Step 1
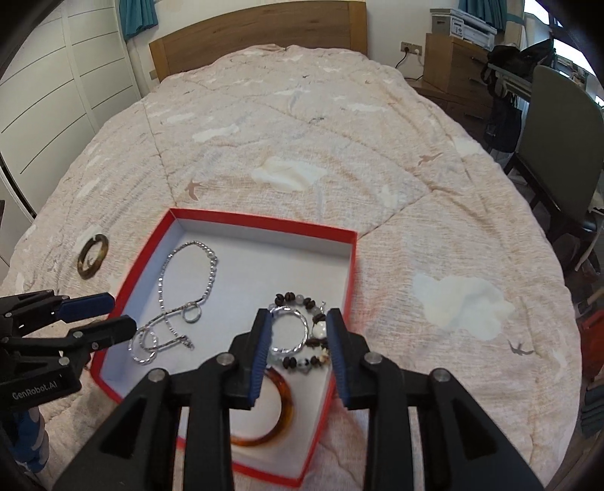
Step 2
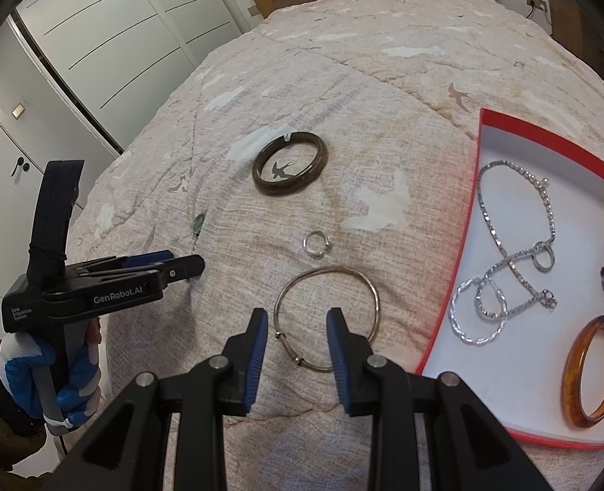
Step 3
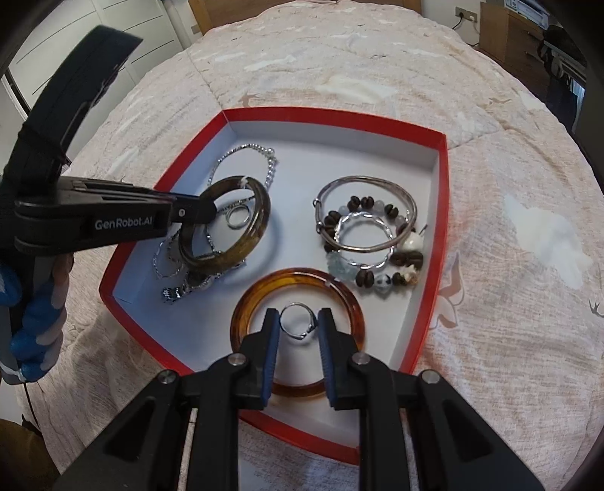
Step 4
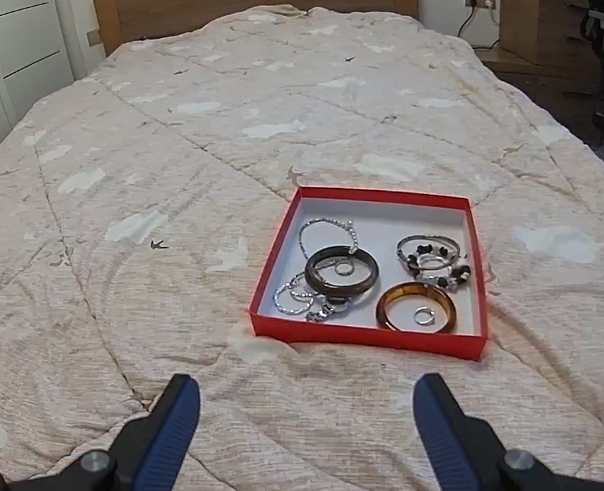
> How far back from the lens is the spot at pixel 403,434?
26.4 centimetres
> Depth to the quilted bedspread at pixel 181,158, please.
67.9 centimetres
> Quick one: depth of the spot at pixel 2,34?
121.9 centimetres
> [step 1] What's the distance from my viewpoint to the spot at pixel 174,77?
101.1 centimetres
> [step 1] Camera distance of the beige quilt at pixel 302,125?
41.5 centimetres
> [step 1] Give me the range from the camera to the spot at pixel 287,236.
21.8 centimetres
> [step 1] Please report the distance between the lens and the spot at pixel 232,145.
38.1 centimetres
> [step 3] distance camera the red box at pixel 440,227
10.6 centimetres
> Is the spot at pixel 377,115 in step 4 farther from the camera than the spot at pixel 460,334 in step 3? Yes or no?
Yes
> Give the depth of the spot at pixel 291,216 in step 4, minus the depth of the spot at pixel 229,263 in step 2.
26.6 centimetres
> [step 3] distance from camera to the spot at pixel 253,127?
19.8 centimetres
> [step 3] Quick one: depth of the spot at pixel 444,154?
12.1 centimetres
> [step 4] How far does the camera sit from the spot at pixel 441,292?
37.0 centimetres
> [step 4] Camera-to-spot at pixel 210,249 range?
46.4 centimetres
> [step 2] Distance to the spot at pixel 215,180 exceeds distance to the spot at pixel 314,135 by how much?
3.7 centimetres
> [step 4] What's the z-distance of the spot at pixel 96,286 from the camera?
43.7 centimetres
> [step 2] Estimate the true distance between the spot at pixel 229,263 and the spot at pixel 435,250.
15.1 centimetres
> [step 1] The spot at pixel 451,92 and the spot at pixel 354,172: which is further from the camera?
The spot at pixel 451,92
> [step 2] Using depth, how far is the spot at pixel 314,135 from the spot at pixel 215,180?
11.8 centimetres
